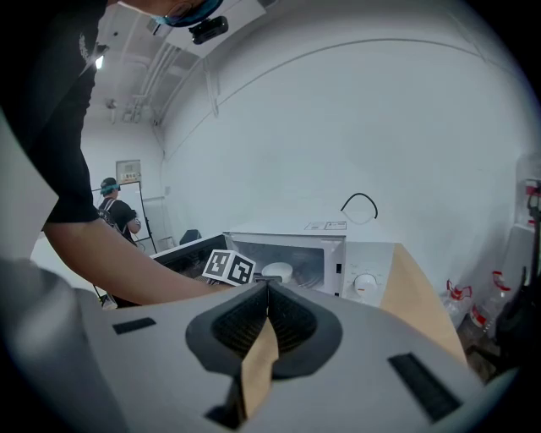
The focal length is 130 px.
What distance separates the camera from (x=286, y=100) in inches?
26.36

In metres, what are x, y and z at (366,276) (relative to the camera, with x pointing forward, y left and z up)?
(0.172, -0.161, -0.100)

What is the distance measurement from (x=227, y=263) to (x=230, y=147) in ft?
3.417

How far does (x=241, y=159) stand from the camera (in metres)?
0.947

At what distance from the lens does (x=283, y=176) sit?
804 millimetres

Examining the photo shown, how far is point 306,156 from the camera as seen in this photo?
704mm

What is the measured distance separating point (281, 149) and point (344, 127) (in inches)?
15.62

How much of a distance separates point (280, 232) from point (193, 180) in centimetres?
150.1

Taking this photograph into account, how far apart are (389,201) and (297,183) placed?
530mm

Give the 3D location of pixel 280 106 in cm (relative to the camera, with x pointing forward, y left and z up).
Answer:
(70.3, -6.6, 73.8)

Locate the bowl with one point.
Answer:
[277, 273]

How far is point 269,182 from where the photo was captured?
86.8 cm

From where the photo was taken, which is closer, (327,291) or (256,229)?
(327,291)

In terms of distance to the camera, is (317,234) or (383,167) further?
(383,167)

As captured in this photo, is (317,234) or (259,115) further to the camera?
(259,115)

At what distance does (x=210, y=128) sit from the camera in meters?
1.063

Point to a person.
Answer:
(113, 212)

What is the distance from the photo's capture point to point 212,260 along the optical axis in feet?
0.846

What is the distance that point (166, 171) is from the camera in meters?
1.812
